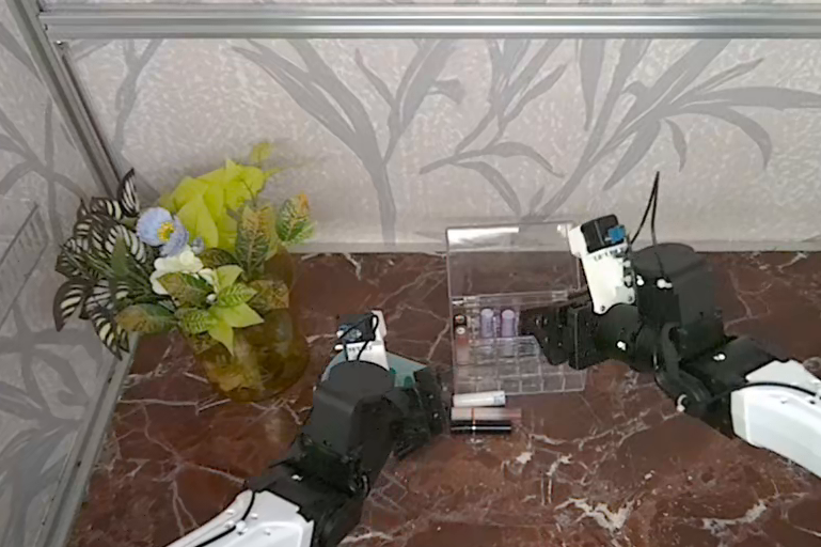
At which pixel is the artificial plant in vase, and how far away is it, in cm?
(207, 262), 90.5 cm
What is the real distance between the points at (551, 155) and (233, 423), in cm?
58.4
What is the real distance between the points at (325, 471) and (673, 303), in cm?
33.3
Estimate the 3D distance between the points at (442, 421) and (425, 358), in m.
0.303
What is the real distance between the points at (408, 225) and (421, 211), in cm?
3.7
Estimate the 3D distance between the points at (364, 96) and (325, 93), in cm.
5.3
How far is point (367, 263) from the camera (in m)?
1.223
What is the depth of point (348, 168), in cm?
116.0
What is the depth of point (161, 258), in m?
0.878
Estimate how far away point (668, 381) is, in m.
0.693
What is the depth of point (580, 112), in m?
1.095
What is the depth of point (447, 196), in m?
1.204
